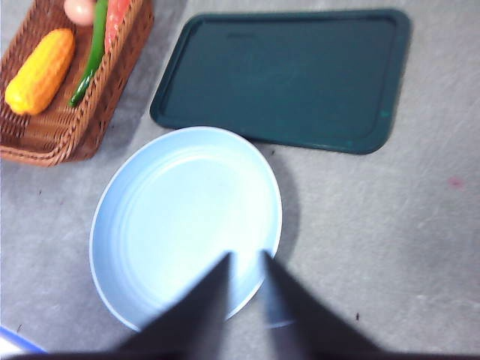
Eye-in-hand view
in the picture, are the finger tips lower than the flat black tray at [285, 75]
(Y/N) Y.
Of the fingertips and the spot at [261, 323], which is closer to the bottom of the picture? The spot at [261, 323].
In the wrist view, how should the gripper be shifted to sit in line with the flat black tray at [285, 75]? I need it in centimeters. right by 4.2 and up by 4.4
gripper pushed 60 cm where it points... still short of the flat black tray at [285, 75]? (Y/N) N.
